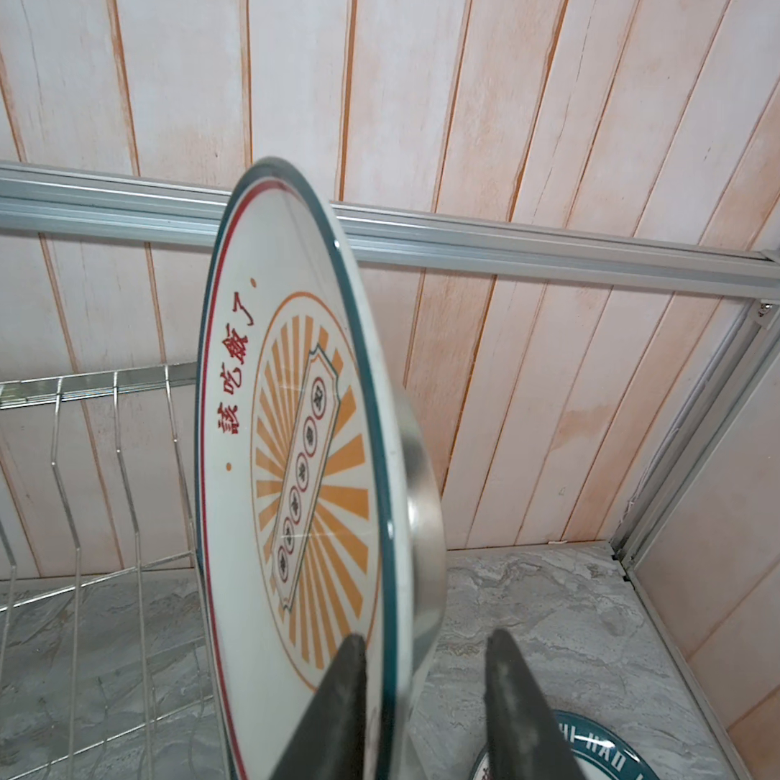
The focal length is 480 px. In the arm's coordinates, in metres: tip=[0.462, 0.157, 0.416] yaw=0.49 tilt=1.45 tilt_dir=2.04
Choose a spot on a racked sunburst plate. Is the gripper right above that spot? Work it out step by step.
Racked sunburst plate: at (306, 446)
Spot straight below the gripper: below the picture
Gap right in the picture ≈ -0.036 m
Gap up in the picture ≈ 0.075 m
Picture right, in the arm's axes = (cos(yaw), sin(yaw)) = (cos(0.49), sin(0.49)) = (0.882, 0.471)
Picture up, in the arm's axes = (-sin(yaw), cos(yaw)) = (-0.471, 0.882)
Move = gap right · picture right + gap up · picture up = -0.036 · (0.882, 0.471) + 0.075 · (-0.471, 0.882) = (-0.067, 0.049) m
Target = tip + move = (0.462, 0.157) + (-0.067, 0.049) = (0.395, 0.206) m
Distance to move = √((-0.067)² + 0.049²) = 0.083 m
Lined up (within 0.02 m)? 0.083 ≥ 0.02, so no
